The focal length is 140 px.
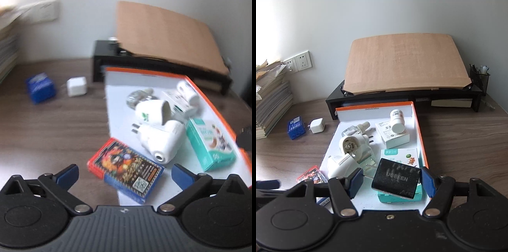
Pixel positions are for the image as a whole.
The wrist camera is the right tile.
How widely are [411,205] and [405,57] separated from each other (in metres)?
0.410

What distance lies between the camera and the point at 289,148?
375 mm

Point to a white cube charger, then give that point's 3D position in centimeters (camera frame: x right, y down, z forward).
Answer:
(317, 126), at (-19.3, -0.1, 40.6)

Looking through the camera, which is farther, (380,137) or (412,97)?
(412,97)

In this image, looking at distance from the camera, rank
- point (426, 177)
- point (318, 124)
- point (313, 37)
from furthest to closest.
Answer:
1. point (313, 37)
2. point (318, 124)
3. point (426, 177)

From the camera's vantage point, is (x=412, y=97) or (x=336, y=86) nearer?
(x=412, y=97)

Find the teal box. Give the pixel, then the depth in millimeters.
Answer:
[399,155], 260 millimeters

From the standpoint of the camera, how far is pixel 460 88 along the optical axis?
352 mm

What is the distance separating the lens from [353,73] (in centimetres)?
43.4

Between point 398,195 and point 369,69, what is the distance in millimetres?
397

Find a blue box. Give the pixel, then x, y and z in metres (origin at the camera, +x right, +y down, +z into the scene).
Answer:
(296, 127), at (-0.276, -0.002, 0.409)

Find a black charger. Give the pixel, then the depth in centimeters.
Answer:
[396, 181], 12.1 centimeters

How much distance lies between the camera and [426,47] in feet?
1.411

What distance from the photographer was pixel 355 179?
0.349ft

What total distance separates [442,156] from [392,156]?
0.367ft

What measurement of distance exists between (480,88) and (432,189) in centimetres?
57.1

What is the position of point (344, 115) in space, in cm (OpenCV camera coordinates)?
(-11.5, -3.2, 42.8)

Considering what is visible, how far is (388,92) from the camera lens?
0.388 metres

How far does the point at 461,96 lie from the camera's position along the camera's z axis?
0.398 metres

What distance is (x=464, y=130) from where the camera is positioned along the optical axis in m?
0.337

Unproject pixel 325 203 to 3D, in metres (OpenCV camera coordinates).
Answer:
(-0.099, 0.130, 0.208)
